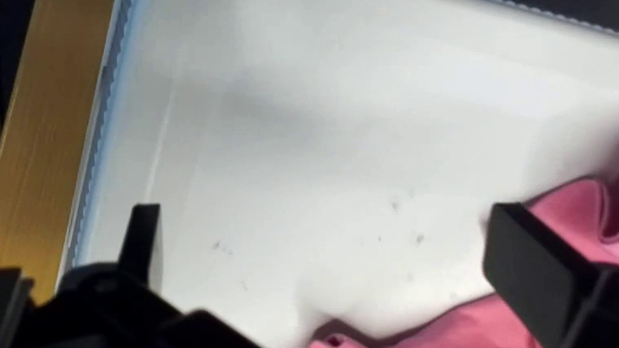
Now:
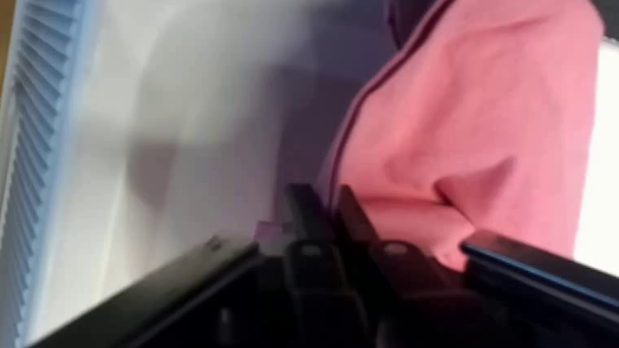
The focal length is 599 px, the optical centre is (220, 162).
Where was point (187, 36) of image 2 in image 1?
[219, 37]
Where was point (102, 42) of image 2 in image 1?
[146, 40]
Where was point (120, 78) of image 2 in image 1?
[160, 70]
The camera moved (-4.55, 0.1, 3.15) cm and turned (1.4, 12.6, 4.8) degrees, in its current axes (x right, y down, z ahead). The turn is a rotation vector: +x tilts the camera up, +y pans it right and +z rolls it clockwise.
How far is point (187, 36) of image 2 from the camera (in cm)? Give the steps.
Match in image 1: (219, 37)
Lens distortion: small
Corrected for the turn = (219, 37) rotated by (-1.4, -12.6, -4.8) degrees = (75, 55)
Parallax in x = 75 - 187 = -112 px
Pixels from centre = 75 - 220 = -145 px
Depth = (focal length * move right - pixels from centre * move ahead) / parallax = (599 * (-4.55) - (-145) * 3.15) / (-112) = (-2725.45 - (-456.75)) / (-112) = -2268.7 / (-112) = 20.3 cm
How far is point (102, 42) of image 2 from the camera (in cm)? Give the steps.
Match in image 1: (146, 40)
Lens distortion: small
Corrected for the turn = (146, 40) rotated by (-1.4, -12.6, -4.8) degrees = (-3, 62)
Parallax in x = -3 - 102 = -105 px
Pixels from centre = -3 - 220 = -223 px
Depth = (focal length * move right - pixels from centre * move ahead) / parallax = (599 * (-4.55) - (-223) * 3.15) / (-105) = (-2725.45 - (-702.45)) / (-105) = -2023 / (-105) = 19.3 cm
